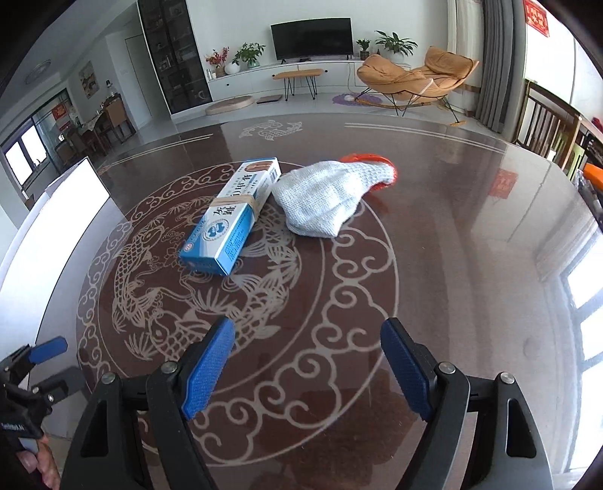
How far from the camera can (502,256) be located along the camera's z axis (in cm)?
14.3

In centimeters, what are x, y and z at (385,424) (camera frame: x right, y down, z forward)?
(4.3, 8.8, 9.5)

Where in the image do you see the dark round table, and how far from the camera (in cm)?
(471, 245), 15.4 cm

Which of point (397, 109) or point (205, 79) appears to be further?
point (205, 79)

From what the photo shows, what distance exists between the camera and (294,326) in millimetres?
136

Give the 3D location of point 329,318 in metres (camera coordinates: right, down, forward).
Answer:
(0.015, 0.037, 0.137)

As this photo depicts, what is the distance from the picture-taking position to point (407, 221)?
0.177 meters

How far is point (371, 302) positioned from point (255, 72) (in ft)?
9.669

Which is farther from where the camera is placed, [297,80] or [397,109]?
[297,80]

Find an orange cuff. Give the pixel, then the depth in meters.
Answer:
(370,158), 0.173 meters

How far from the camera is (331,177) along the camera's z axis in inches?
5.95

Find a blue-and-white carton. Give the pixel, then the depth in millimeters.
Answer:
(233,217), 163 millimeters

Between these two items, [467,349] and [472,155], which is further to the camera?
[472,155]

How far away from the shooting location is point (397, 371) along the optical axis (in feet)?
0.295

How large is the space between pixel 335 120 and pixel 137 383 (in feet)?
1.285

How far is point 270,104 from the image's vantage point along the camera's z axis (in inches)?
80.46

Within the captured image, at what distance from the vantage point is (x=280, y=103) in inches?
80.87

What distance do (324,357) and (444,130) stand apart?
0.380m

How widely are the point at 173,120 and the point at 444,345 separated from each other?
381.8 centimetres

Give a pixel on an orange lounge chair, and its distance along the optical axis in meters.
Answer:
[414, 77], 0.983 meters

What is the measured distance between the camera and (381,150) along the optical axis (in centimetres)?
24.9
